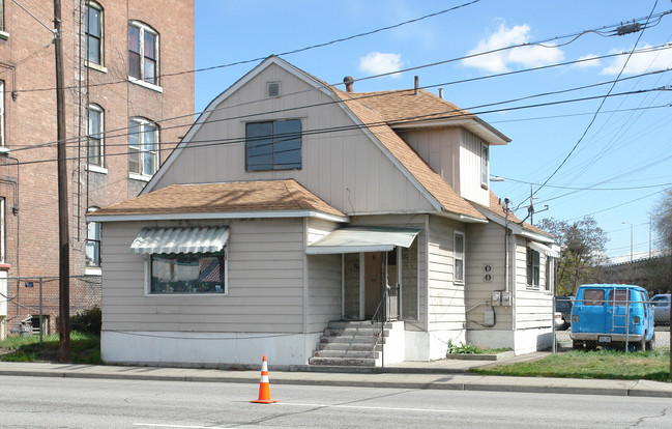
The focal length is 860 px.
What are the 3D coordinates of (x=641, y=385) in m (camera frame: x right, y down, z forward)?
(5.68, 3.19, 15.98)

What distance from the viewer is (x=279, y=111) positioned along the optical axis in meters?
22.5

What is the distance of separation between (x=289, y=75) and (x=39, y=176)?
401 inches

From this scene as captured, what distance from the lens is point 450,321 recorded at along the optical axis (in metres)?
22.5

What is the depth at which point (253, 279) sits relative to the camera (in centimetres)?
2016

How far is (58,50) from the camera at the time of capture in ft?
70.7

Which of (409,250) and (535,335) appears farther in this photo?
(535,335)

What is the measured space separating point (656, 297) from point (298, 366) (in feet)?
102

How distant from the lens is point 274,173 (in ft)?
74.3

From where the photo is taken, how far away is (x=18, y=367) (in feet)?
66.5

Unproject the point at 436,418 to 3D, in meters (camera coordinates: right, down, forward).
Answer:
(1.36, 2.76, 11.66)

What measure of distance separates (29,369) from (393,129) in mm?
11384

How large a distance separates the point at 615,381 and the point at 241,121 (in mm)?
11607

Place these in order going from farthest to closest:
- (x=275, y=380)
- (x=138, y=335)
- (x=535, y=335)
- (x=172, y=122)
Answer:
1. (x=172, y=122)
2. (x=535, y=335)
3. (x=138, y=335)
4. (x=275, y=380)

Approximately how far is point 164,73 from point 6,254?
35.0 feet

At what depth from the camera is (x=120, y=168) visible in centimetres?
3127

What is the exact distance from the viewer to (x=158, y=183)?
2372 centimetres

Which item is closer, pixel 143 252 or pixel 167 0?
pixel 143 252

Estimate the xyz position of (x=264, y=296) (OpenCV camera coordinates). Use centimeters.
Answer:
(-167, 192, 2005)

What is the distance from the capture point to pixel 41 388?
16.0 metres

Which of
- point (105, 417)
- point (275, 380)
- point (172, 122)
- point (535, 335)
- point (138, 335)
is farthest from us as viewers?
point (172, 122)

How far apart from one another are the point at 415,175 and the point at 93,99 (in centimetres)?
1400

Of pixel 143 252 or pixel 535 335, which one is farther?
pixel 535 335
